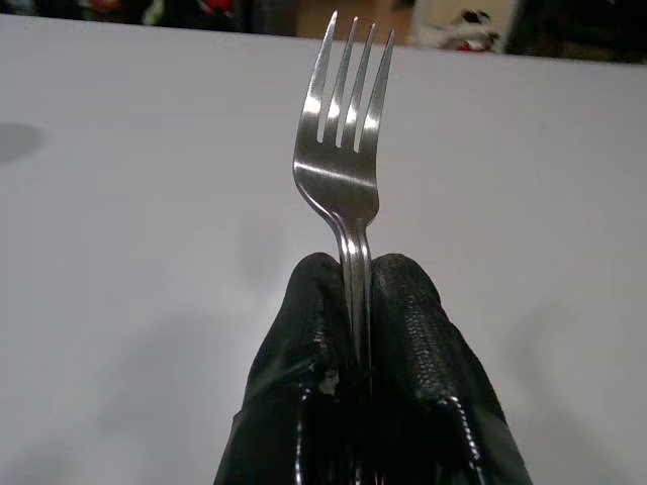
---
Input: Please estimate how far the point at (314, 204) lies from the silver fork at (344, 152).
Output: It comes to 2 centimetres.
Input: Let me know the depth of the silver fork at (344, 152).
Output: It's about 12 centimetres away.
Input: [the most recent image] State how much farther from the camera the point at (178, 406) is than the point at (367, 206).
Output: 6 centimetres farther.
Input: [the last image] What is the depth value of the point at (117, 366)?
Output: 18 centimetres or so.
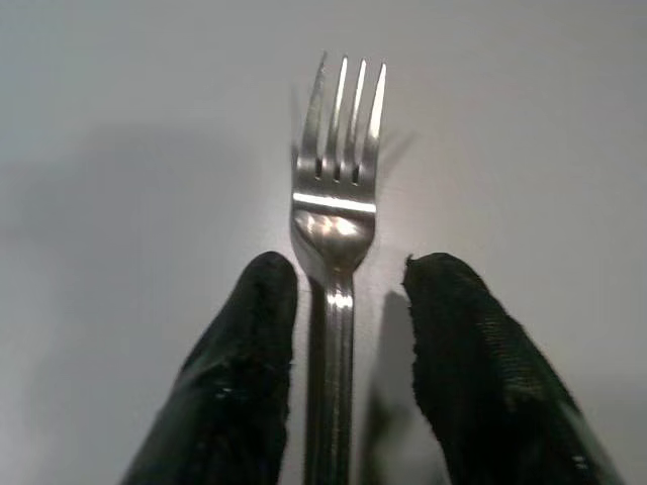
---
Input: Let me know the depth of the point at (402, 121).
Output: Roughly 14 centimetres from the viewpoint.
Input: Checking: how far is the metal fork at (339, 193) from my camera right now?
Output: It's 12 centimetres away.
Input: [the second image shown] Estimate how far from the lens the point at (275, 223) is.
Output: About 12 centimetres.
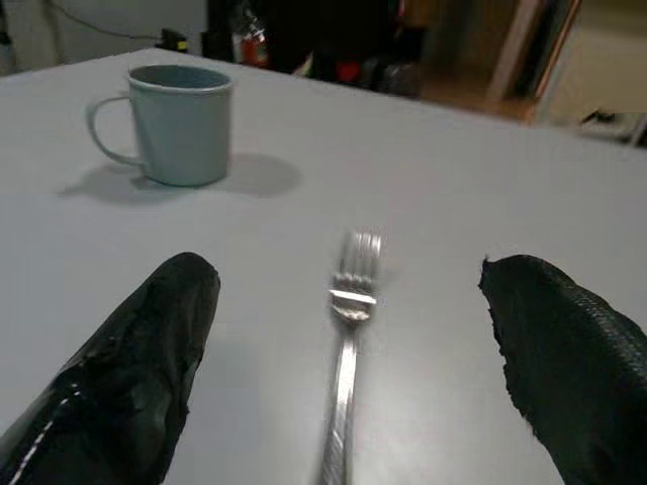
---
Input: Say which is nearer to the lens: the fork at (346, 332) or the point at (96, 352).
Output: The point at (96, 352), I think.
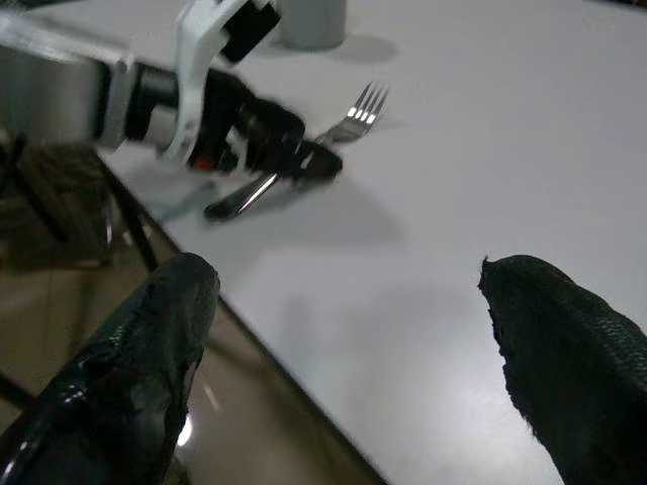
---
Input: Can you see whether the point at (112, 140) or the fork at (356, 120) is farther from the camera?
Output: The fork at (356, 120) is further.
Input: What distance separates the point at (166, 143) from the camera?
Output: 23 centimetres or so.
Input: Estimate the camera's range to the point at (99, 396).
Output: The point at (99, 396) sits about 6 centimetres away.
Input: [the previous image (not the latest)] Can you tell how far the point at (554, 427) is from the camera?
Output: I'd estimate 8 centimetres.
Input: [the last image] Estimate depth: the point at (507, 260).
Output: That's 9 centimetres.
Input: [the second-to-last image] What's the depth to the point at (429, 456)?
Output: Roughly 16 centimetres.
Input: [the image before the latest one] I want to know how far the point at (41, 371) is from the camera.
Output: That's 17 centimetres.
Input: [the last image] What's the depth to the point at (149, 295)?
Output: Maybe 7 centimetres.
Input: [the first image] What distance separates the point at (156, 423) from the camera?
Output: Maybe 16 centimetres.
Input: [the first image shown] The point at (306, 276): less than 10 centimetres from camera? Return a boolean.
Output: True
